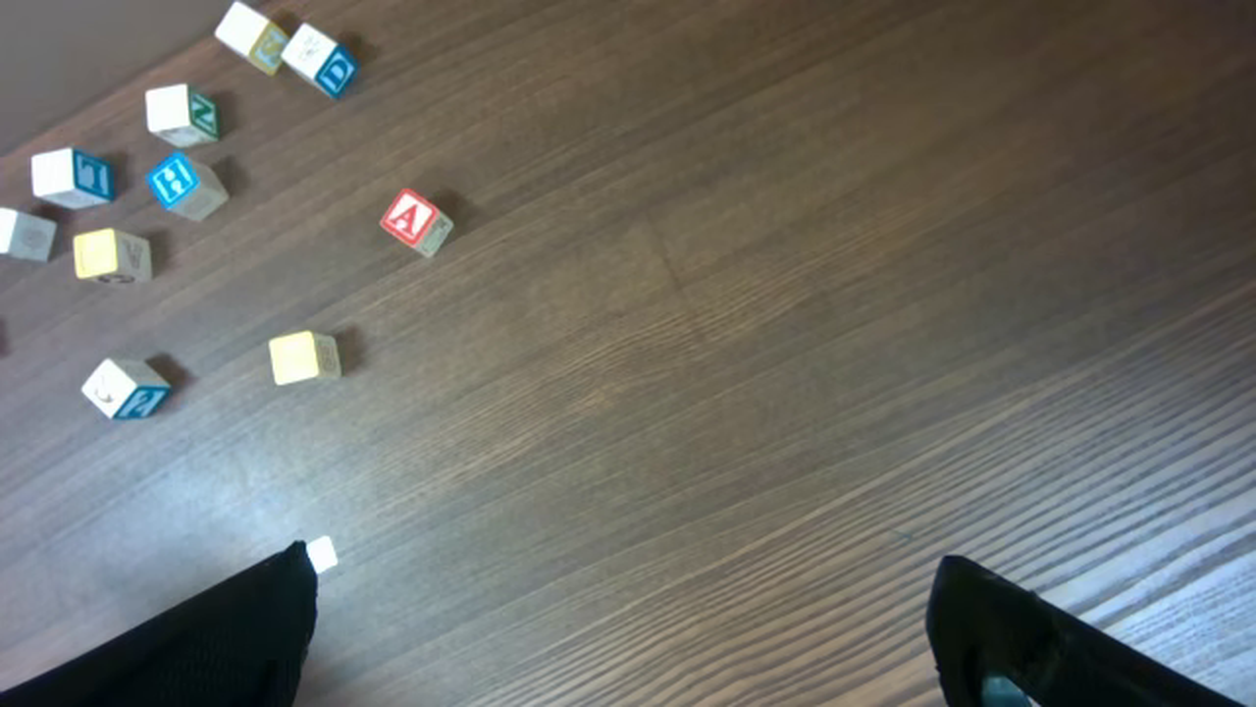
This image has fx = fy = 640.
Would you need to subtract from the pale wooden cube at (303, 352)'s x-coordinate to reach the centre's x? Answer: no
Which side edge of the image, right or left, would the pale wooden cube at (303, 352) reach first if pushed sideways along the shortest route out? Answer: left
